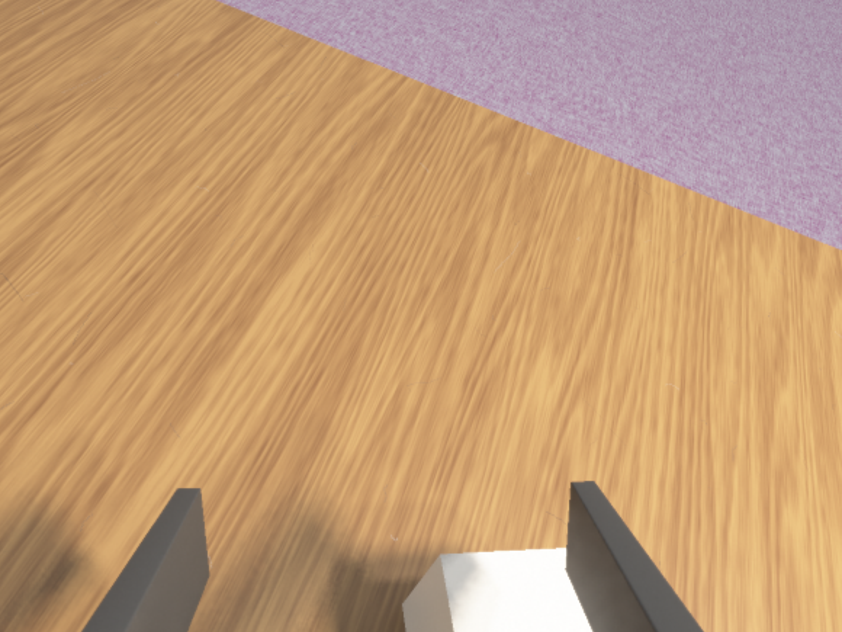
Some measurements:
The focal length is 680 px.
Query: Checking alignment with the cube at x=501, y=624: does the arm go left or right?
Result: right
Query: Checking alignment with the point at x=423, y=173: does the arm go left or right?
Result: right
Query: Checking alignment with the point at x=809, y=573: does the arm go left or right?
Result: right
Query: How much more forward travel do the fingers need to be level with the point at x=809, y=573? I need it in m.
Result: 0.075 metres
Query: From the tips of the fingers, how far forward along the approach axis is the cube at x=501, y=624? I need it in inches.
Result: 0.3 inches
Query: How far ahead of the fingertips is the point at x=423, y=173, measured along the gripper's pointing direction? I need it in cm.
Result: 20.6 centimetres
